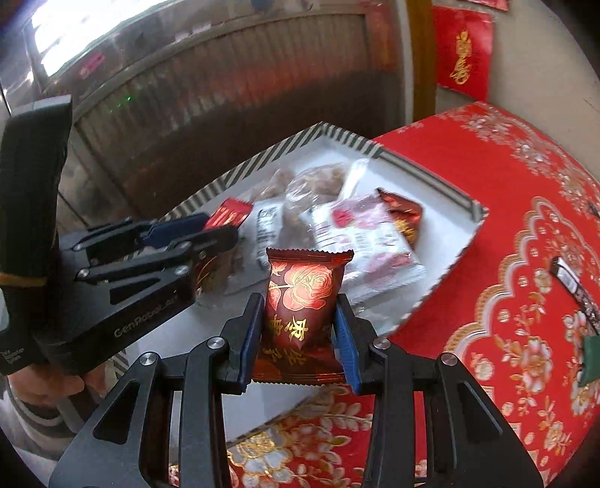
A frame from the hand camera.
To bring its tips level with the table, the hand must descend 1.7 inches.
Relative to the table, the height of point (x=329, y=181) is 1.6 inches.
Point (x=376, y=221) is 2.0 inches above the table.
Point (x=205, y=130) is 1.8 inches above the table.
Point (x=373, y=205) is 2.1 inches above the table.
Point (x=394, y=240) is 1.9 inches above the table.
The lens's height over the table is 6.5 inches.
